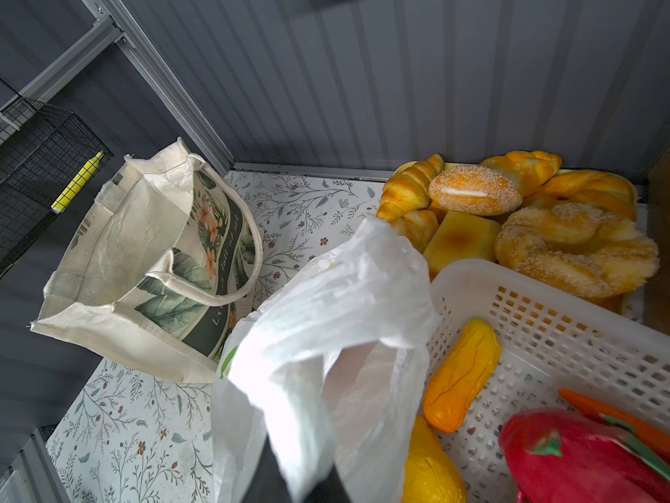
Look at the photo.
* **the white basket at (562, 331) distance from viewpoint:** 0.302 m
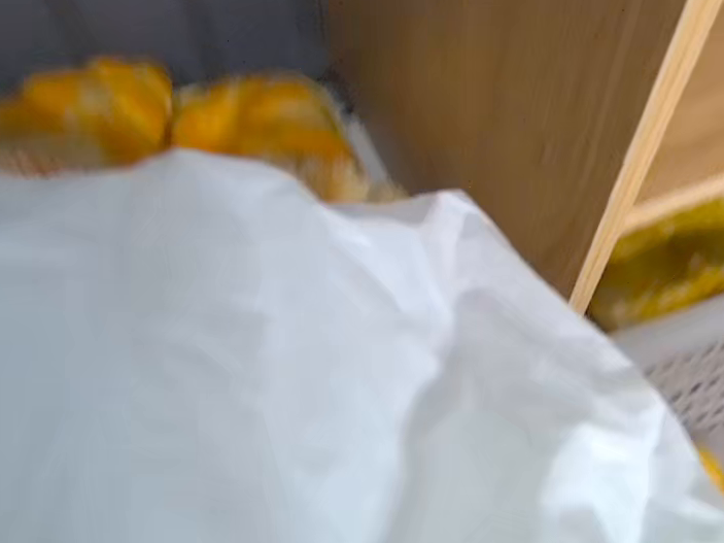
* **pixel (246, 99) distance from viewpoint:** 0.420 m
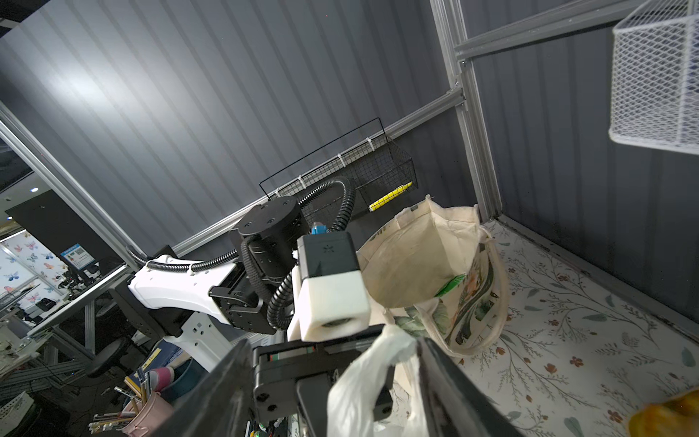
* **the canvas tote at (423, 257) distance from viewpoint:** 0.592 m
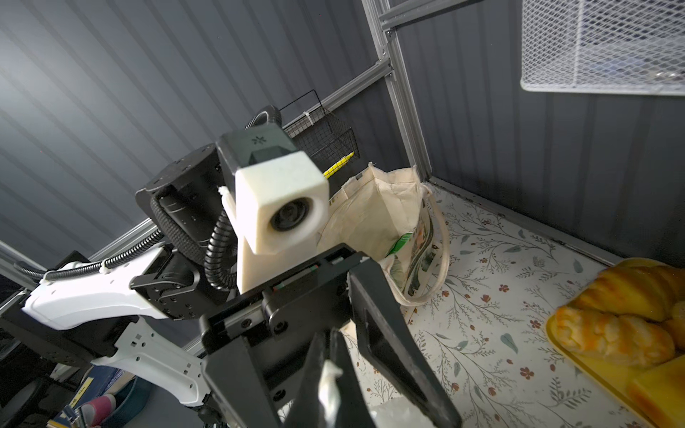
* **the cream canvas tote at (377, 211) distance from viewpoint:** 0.601 m
